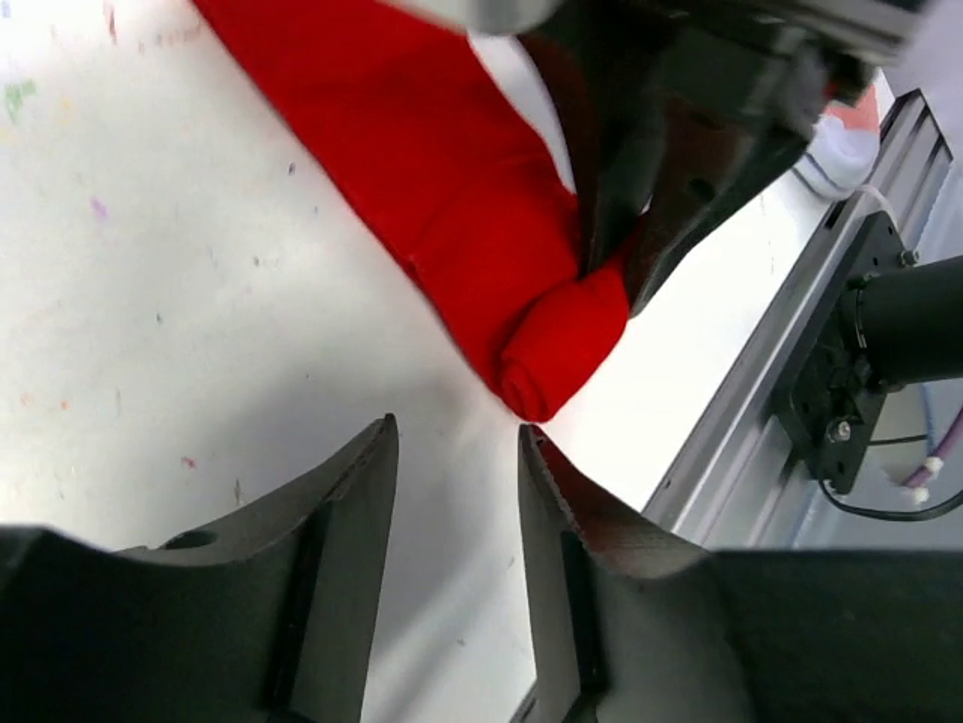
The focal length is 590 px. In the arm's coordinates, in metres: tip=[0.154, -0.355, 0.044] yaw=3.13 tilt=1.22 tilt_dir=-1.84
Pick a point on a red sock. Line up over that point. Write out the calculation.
Red sock: at (385, 94)
Spot straight below the gripper: (397, 447)
Gap right in the picture ≈ -0.017 m
Gap up in the picture ≈ 0.108 m
Picture right, in the arm's axes = (cos(yaw), sin(yaw)) = (cos(3.13), sin(3.13)) = (-1.000, 0.012)
Picture up, in the arm's axes = (-sin(yaw), cos(yaw)) = (-0.012, -1.000)
Move = gap right × picture right + gap up × picture up = -0.017 × (-1.000, 0.012) + 0.108 × (-0.012, -1.000) = (0.016, -0.108) m
Goal = tip + move = (0.154, -0.355) + (0.016, -0.108) = (0.170, -0.463) m
Distance to move = √(0.016² + (-0.108)²) = 0.109 m
Lined up already (within 0.02 m)? 0.109 ≥ 0.02, so no
